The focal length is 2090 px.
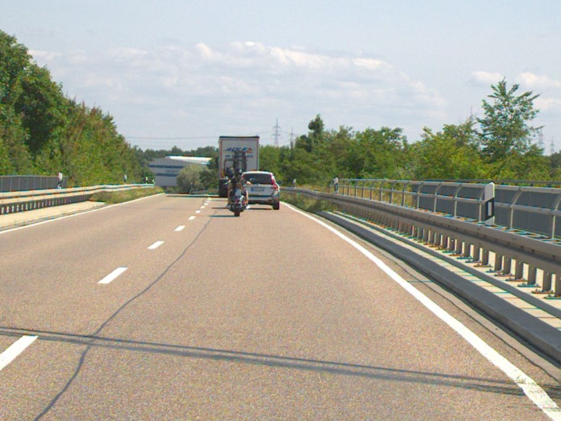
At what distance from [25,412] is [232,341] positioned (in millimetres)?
5408

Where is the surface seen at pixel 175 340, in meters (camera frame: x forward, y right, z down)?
(18.42, -0.93, 1.14)

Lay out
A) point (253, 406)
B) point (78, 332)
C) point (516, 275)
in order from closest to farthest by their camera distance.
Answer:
point (253, 406) → point (78, 332) → point (516, 275)

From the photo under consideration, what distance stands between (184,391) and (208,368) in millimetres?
1542

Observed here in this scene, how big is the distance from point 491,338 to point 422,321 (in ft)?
6.60

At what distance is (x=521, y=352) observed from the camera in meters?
17.8

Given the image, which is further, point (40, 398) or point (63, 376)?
point (63, 376)

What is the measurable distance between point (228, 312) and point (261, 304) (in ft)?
5.63

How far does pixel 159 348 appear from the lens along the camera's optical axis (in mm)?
17760

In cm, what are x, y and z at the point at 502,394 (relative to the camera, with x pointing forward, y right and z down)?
(1442, 153, 126)

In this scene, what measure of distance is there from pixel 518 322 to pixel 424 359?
3.31m

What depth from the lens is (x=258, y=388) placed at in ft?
48.4

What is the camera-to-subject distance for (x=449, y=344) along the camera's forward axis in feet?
60.3

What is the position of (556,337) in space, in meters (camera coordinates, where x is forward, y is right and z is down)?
(18.34, 2.42, 1.10)

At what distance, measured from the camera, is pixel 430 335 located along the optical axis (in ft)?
63.8

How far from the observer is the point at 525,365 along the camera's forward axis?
16492 millimetres

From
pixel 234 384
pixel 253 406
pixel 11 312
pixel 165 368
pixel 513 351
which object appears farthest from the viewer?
pixel 11 312

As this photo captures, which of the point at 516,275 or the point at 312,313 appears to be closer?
the point at 312,313

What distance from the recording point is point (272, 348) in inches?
701

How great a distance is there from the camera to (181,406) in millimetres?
13709

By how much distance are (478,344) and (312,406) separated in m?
4.76

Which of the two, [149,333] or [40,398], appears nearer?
[40,398]

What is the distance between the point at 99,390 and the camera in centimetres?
1460
